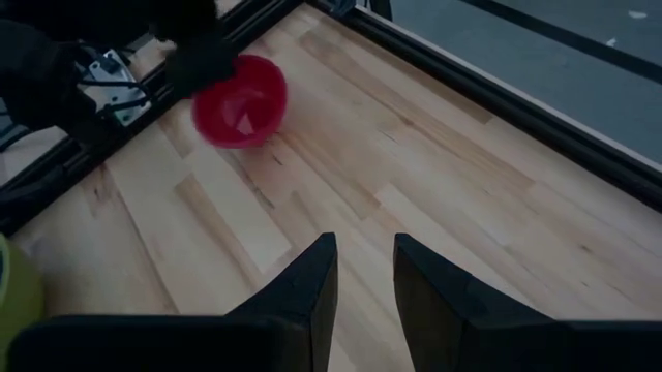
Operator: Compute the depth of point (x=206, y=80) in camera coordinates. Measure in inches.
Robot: 12.2
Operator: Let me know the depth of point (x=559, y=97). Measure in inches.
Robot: 51.0
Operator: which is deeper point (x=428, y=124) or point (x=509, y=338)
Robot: point (x=428, y=124)
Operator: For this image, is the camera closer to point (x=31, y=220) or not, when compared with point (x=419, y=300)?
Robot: no
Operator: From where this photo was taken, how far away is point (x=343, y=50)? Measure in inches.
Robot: 18.0
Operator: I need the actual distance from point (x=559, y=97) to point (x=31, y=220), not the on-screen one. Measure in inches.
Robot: 62.6
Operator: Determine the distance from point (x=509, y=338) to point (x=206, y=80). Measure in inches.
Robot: 12.7
